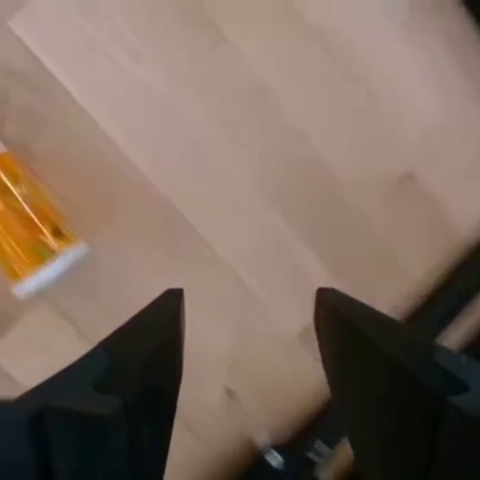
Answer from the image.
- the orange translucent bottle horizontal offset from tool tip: 11.0 cm left
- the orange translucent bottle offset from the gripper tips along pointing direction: 11.0 cm
